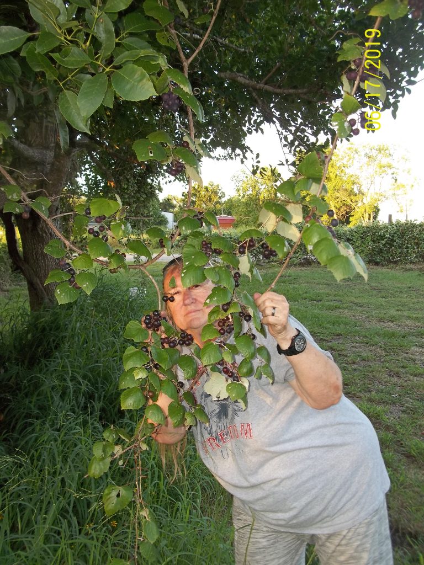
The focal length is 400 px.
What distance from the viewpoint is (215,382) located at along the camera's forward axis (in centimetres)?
119

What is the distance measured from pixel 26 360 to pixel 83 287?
11.3 ft

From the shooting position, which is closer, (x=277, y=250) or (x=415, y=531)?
(x=277, y=250)

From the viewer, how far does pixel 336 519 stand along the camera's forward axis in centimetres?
168

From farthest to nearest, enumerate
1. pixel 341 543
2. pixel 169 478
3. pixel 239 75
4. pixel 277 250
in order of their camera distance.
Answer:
pixel 239 75 → pixel 169 478 → pixel 341 543 → pixel 277 250

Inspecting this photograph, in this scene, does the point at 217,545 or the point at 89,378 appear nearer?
the point at 217,545

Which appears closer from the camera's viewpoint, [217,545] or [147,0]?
[147,0]

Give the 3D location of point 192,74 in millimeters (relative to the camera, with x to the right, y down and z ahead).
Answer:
(-167, -1821, 3533)

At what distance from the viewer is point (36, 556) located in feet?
6.67

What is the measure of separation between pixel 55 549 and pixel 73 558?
19 cm

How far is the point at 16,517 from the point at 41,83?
2.91 meters

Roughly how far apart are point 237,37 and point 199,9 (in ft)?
2.90

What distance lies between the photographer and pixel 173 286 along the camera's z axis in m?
1.41

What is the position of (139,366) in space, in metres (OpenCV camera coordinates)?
(-0.19, 0.22, 1.06)

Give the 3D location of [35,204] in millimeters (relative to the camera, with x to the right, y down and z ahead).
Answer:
(-541, -237, 1232)

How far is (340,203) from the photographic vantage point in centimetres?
2862

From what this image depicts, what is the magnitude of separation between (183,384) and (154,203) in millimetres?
6879

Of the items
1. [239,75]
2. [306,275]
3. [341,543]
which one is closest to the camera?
[341,543]

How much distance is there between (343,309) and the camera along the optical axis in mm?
8945

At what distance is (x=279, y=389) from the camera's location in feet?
5.75

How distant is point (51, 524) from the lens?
2.28 m

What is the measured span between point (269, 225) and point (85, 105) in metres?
0.57

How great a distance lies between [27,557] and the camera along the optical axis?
212 centimetres
